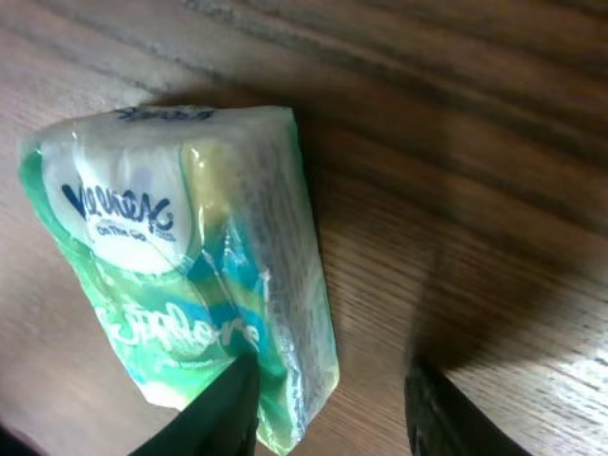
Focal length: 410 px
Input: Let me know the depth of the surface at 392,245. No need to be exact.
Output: 3 in.
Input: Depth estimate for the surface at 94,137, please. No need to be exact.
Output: 3 in.
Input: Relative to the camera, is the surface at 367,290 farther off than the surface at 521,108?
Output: Yes.
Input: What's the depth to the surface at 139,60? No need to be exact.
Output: 4 in.
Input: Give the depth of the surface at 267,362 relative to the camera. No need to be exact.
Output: 3 in.
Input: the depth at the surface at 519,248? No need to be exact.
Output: 3 in.
